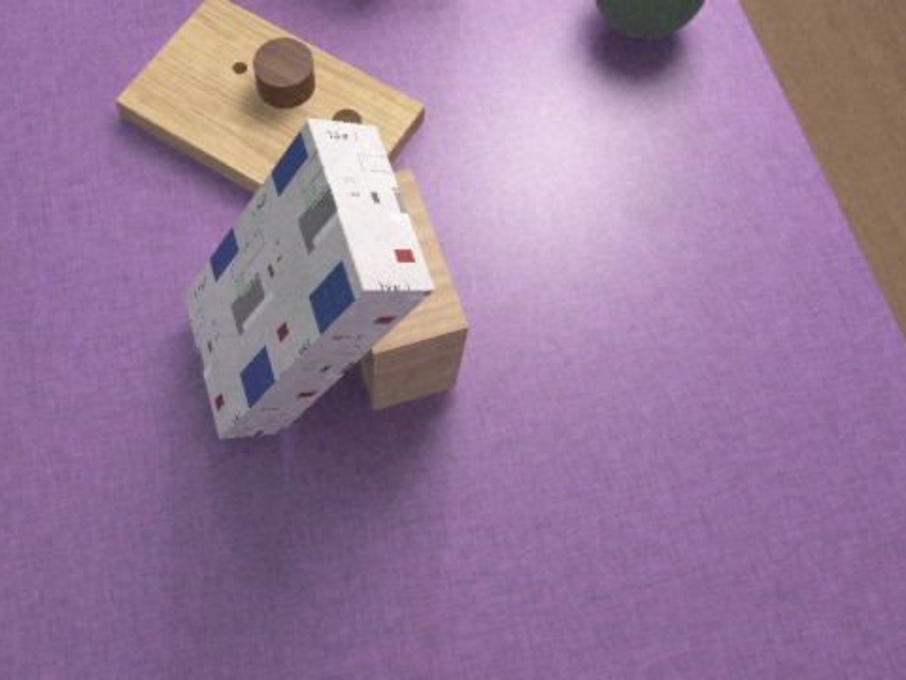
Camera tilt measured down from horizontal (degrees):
67
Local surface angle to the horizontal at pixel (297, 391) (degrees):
90
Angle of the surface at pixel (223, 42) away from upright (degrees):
90
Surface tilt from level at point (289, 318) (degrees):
59
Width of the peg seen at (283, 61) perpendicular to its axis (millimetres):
33
